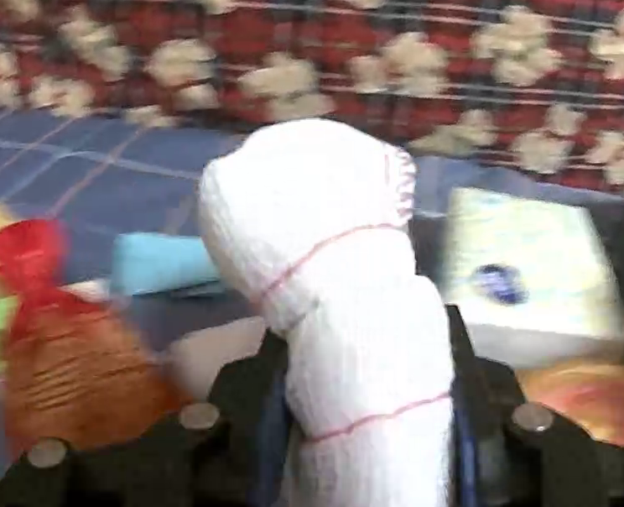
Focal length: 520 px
**The spot at pixel (182, 249) closer than 40 cm to the lens?
[A] No
[B] Yes**
B

**what depth is the spot at pixel (456, 444) at
[A] 32.4 cm
[B] 8.5 cm
[C] 20.7 cm
[D] 13.3 cm**
B

**Give me the depth of the spot at pixel (55, 414).
[A] 17.1 cm
[B] 10.7 cm
[C] 27.2 cm**
A

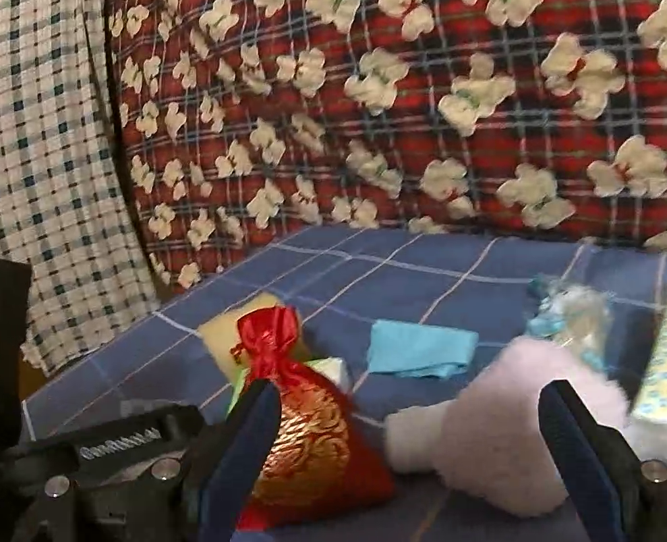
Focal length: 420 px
**The spot at pixel (133, 441) closer than 34 cm to the lens?
[A] No
[B] Yes**
B

**what depth is the spot at pixel (345, 7) at
[A] 38.4 cm
[B] 57.0 cm**
A

**Give me the depth of the spot at pixel (441, 140).
[A] 83.1 cm
[B] 57.3 cm
[C] 120.5 cm
[D] 39.6 cm**
D

